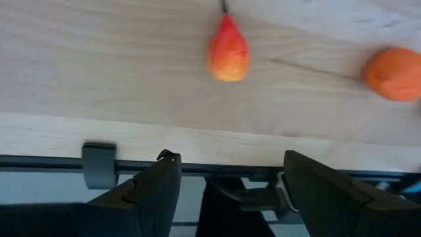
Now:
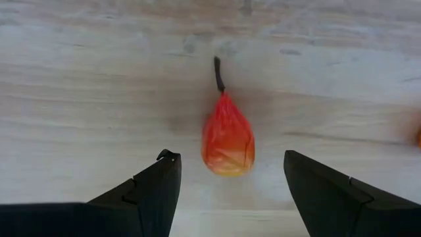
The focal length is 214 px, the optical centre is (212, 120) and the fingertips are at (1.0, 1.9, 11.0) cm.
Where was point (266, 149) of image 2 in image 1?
[254, 73]
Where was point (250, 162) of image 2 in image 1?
[244, 73]
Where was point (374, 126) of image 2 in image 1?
[335, 60]
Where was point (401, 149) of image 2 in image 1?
[353, 82]
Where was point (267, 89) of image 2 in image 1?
[259, 17]
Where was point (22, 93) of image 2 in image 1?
out of view
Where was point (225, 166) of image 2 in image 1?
[225, 72]
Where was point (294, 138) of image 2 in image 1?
[276, 65]
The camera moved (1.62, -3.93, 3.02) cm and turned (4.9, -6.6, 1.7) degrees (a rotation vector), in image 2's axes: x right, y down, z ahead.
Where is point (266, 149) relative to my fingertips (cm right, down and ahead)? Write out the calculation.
Match in image 1: (254, 73)
Lens distortion: small
With the camera's turn undone = (254, 73) rotated by (-4.9, 6.6, -1.7) degrees = (278, 89)
Disparity in y = 89 − 149 = -60 px
Pixels from centre = 89 − 120 = -31 px
Depth = (focal length × move down − pixels from centre × move ahead) / disparity = (214 × (-3.93) − (-31) × 3.02) / (-60) = (-841.02 − (-93.62)) / (-60) = -747.4 / (-60) = 12.5 cm
Right of the camera = (x − centre x) × depth / focal length = (266 − 212) × 12.5 / 214 = 3.2 cm
Down from the camera = (y − centre y) × depth / focal length = (149 − 120) × 12.5 / 214 = 1.7 cm
Offset = (right, down, depth) − fingertips = (3.2, 1.7, 12.5) − (1.0, 1.9, 11.0) = (2.2, -0.2, 1.5) cm
Between the fingers? maybe
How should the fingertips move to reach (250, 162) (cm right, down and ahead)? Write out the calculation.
Match in image 1: (244, 73)
Lens distortion: small
With the camera's turn undone = (244, 73) rotated by (-4.9, 6.6, -1.7) degrees = (268, 90)
Disparity in y = 90 − 162 = -72 px
Pixels from centre = 90 − 120 = -30 px
Depth = (focal length × move down − pixels from centre × move ahead) / disparity = (214 × (-3.93) − (-30) × 3.02) / (-72) = (-841.02 − (-90.6)) / (-72) = -750.42 / (-72) = 10.4 cm
Right of the camera = (x − centre x) × depth / focal length = (250 − 212) × 10.4 / 214 = 1.8 cm
Down from the camera = (y − centre y) × depth / focal length = (162 − 120) × 10.4 / 214 = 2.0 cm
Offset = (right, down, depth) − fingertips = (1.8, 2.0, 10.4) − (1.0, 1.9, 11.0) = (0.8, 0.1, -0.6) cm
Between the fingers? yes
